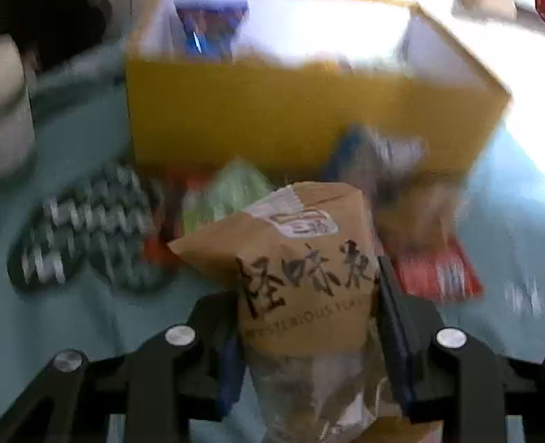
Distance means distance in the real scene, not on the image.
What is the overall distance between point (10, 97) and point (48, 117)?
0.357 ft

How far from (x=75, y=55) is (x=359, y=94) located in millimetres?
345

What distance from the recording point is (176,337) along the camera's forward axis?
0.080 metres

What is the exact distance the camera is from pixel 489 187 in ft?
1.215

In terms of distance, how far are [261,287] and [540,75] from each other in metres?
0.802

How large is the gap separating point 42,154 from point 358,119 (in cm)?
29.5

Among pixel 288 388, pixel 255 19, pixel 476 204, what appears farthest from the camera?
pixel 255 19

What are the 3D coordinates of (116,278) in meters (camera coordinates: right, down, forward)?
(-0.112, 0.043, 0.258)

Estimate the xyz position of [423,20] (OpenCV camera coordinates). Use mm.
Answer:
(186, -248, 401)

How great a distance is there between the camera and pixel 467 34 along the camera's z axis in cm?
51.6

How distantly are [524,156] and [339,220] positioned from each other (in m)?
0.451

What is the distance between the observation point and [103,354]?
8.75 inches

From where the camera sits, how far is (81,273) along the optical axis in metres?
0.256

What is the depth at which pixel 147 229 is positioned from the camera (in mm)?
288

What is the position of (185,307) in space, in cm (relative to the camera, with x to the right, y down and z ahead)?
(-6.0, 6.0, 25.4)

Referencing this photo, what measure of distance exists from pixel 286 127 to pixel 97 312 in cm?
19.5

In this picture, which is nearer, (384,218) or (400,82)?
(400,82)

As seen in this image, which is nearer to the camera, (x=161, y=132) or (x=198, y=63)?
(x=198, y=63)

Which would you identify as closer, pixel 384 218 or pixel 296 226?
pixel 296 226

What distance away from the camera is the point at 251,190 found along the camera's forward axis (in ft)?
0.969

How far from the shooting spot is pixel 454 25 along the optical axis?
0.503 metres

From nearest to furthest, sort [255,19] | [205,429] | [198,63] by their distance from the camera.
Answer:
[205,429] → [198,63] → [255,19]

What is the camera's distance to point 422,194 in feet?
1.006
